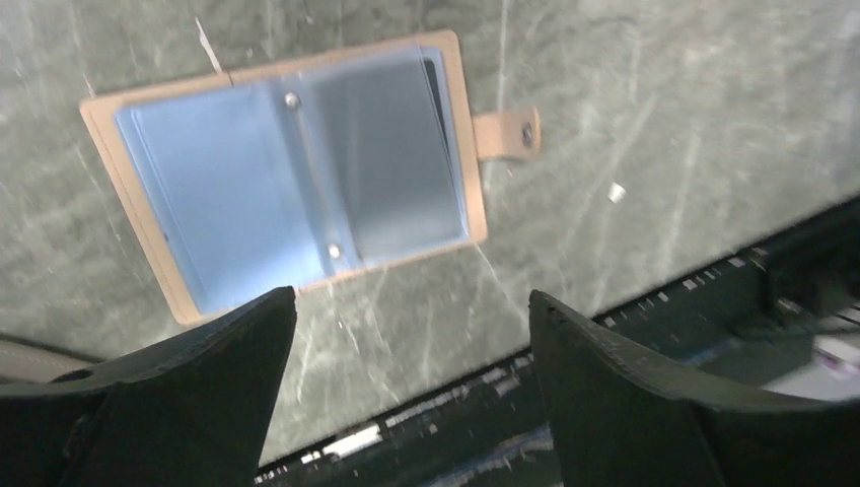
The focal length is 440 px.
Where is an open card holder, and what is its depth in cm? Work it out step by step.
Position in the image: (294, 172)
Endpoints: (128, 215), (471, 116)
Size in the image = sqrt((471 - 128)^2 + (215 - 116)^2) = 357 px
True size ≈ 16.2 cm
Depth = focal length * true size / size in the image = 440 * 16.2 / 357 = 20.0 cm
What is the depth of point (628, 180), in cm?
25.1
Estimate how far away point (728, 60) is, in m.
0.243
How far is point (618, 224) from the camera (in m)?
0.260
